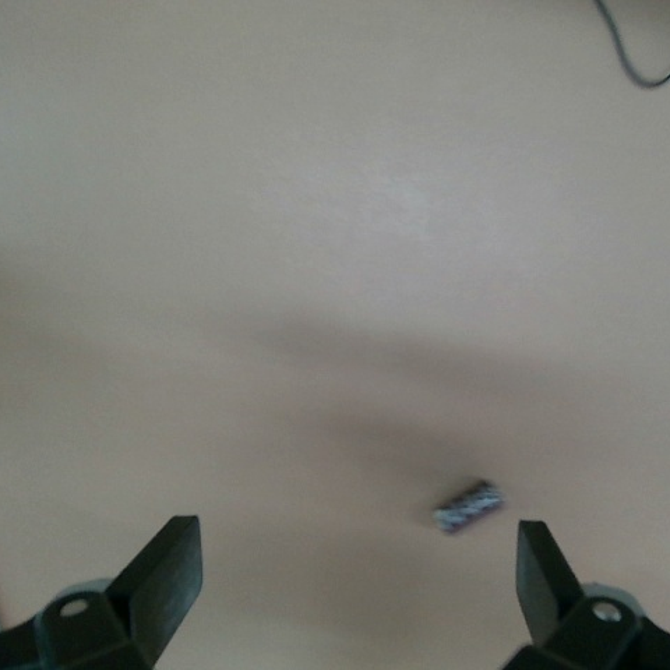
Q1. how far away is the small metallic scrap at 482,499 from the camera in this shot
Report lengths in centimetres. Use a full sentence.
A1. The scene depth at the small metallic scrap at 482,499 is 51.7 cm.

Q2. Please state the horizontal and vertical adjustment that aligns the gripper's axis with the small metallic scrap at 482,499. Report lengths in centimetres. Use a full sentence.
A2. To line the gripper up with the small metallic scrap at 482,499 in its own frame, it should move 9.3 cm right and 13.5 cm down.

